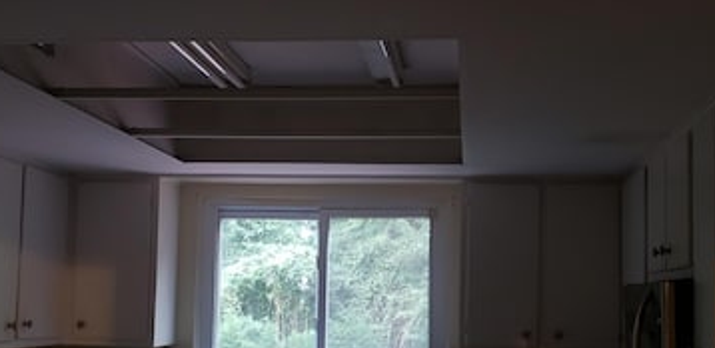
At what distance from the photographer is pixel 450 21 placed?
1.87 meters

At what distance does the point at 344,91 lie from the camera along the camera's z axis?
8.83 feet

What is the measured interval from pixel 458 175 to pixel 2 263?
1.81 m

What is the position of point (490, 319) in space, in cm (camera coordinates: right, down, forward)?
(54, 59, 380)

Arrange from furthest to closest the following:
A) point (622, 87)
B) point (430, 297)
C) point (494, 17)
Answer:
point (430, 297) > point (622, 87) > point (494, 17)

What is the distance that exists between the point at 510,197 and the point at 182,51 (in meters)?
1.82

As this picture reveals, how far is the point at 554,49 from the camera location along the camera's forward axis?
2.04 metres

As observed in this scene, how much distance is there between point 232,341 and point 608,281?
1691 mm

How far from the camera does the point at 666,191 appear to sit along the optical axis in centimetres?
300

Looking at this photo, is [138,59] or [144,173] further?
[144,173]

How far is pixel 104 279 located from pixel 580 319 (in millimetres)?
2004

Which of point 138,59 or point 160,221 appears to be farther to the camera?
point 160,221

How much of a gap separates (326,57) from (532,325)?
1.50 metres

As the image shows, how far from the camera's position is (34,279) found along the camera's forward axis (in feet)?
12.6

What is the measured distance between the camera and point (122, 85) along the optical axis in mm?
3002

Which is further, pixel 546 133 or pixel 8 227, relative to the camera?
pixel 8 227

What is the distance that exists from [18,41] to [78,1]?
329mm

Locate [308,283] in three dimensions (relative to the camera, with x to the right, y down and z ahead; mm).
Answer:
(-223, 496, 4290)

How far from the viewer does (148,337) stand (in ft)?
13.0

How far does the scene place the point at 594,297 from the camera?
3.76m

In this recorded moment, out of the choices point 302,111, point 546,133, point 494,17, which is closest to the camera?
point 494,17

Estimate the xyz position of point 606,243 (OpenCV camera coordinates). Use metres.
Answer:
(1.00, 0.28, 3.79)

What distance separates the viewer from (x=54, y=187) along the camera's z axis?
400 cm
